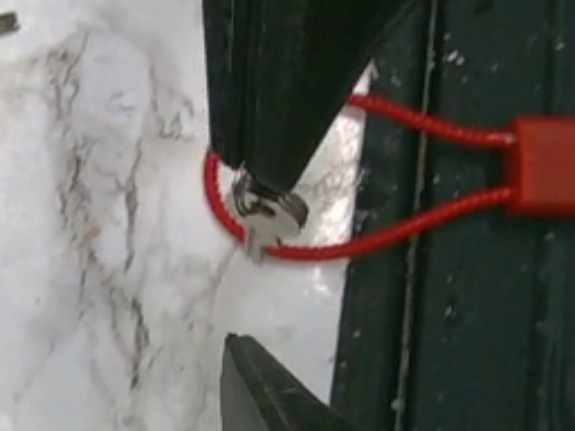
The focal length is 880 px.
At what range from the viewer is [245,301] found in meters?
0.308

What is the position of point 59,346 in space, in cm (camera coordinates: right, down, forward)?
(-7.7, 4.5, 29.1)

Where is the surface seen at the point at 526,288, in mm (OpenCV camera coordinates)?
(83, 26, 330)

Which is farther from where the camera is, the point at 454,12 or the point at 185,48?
the point at 454,12

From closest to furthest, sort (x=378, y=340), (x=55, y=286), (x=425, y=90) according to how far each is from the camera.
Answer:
(x=55, y=286) < (x=378, y=340) < (x=425, y=90)

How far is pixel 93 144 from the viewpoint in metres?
0.311

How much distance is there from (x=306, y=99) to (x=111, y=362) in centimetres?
18.0

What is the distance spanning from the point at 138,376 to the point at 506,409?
0.127 m

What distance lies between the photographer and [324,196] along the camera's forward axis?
324 mm

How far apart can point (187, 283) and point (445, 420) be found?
0.100 meters

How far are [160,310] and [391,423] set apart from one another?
89 mm

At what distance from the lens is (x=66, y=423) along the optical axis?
28.6 cm

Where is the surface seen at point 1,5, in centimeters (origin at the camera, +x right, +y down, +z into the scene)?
(-10.6, -7.8, 31.7)

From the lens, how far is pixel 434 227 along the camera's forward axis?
0.331 metres

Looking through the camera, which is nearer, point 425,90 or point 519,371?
point 519,371

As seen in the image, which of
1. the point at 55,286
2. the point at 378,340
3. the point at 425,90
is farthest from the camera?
the point at 425,90

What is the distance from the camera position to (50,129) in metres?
0.309

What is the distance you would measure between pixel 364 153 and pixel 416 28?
0.056 meters

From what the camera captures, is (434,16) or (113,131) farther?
(434,16)

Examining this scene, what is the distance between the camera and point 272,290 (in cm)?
31.1

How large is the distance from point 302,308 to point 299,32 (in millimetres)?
193

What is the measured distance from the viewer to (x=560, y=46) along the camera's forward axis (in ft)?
1.168

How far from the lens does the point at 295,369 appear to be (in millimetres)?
306
